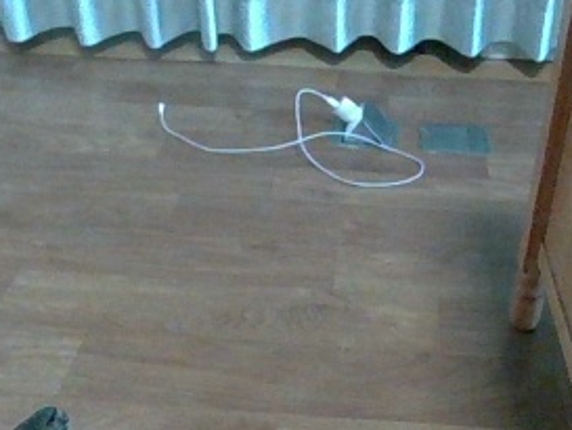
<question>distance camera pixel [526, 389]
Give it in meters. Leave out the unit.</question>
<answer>0.90</answer>
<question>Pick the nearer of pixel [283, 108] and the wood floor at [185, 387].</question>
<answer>wood floor at [185, 387]</answer>
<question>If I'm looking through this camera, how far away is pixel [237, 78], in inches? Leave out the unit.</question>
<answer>67</answer>
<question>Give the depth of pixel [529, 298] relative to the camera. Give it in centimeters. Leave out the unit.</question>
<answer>97</answer>
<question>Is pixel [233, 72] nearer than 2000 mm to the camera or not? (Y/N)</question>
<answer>Y</answer>
